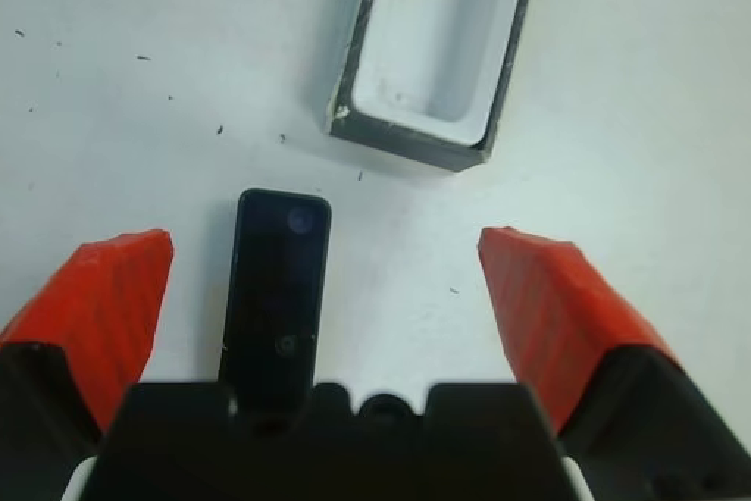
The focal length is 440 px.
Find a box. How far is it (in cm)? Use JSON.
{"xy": [441, 28], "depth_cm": 14.5}
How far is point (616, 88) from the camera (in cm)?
15.8
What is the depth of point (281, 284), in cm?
12.7
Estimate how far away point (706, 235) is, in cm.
16.7
